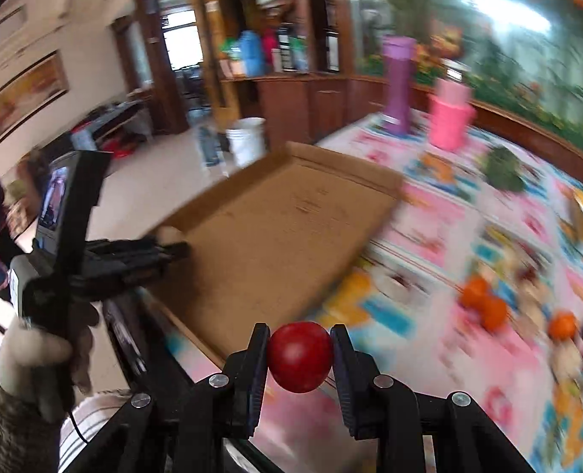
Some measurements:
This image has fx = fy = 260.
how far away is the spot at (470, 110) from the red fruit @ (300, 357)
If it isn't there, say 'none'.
20.7 inches
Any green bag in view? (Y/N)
N
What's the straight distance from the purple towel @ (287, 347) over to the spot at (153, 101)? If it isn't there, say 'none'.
none
